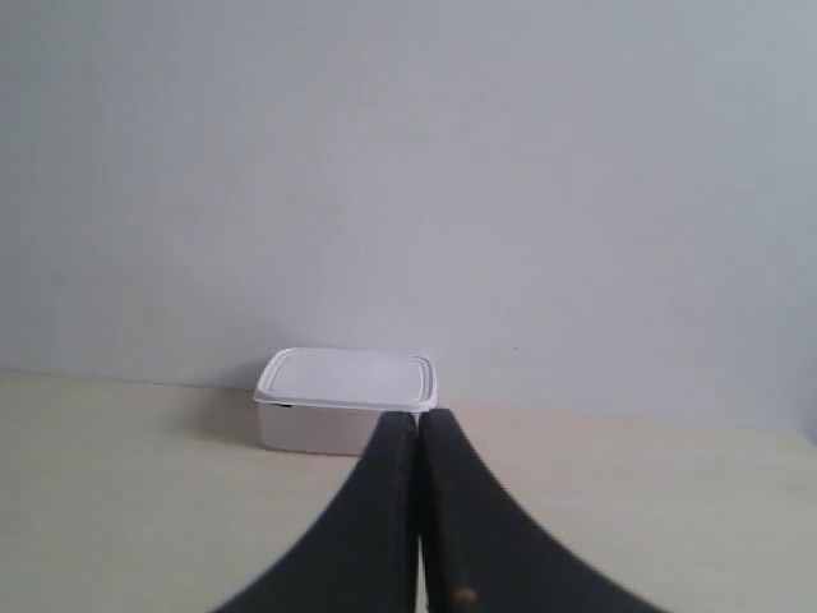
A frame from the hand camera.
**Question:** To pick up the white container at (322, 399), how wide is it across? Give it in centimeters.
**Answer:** Best guess: 17.7 centimeters.

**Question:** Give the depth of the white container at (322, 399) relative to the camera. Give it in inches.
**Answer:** 24.8 inches from the camera.

